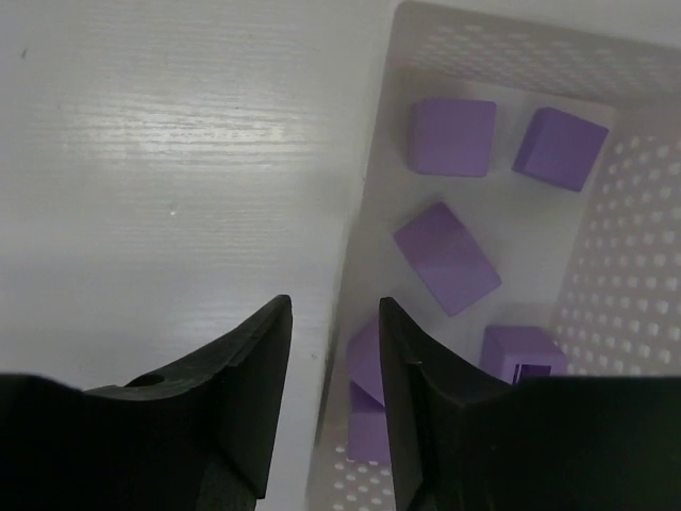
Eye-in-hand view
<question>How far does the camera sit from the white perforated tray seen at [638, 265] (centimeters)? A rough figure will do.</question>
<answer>17 cm or so.</answer>
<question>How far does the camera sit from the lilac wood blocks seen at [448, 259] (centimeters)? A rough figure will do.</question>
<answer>19 cm or so.</answer>
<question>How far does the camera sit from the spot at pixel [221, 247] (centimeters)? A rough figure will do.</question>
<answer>21 cm or so.</answer>
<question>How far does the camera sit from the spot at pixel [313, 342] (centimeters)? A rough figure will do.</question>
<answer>23 cm or so.</answer>
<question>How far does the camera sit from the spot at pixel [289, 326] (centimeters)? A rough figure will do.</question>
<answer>14 cm or so.</answer>
